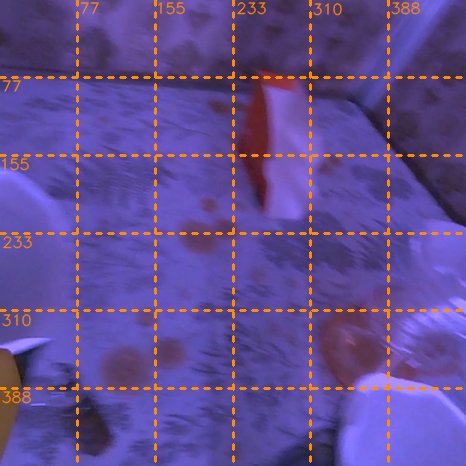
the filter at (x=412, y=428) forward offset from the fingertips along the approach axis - 4 inches
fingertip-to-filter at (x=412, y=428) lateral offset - 4 inches right
